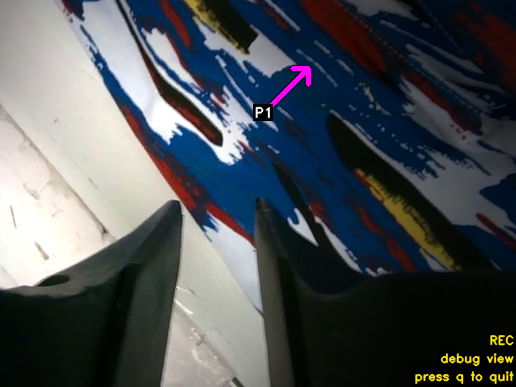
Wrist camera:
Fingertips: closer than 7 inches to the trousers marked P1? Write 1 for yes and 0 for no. 1
